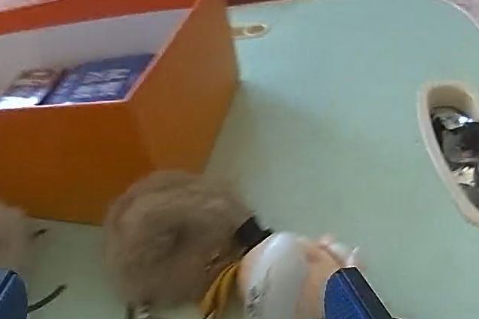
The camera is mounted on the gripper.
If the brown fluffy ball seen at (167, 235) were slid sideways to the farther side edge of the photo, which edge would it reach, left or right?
Right

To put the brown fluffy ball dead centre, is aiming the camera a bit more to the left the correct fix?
Yes

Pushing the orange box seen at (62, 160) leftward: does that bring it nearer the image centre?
No

